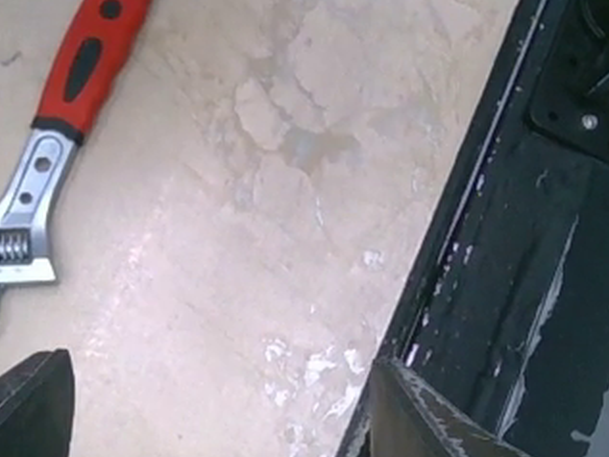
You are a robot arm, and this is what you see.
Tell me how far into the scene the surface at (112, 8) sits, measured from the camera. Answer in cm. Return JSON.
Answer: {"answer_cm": 46.6}
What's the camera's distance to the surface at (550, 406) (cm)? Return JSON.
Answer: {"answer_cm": 46.3}
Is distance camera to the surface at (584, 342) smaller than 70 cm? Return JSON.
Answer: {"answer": true}
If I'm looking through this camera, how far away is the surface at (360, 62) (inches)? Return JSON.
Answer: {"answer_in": 19.7}
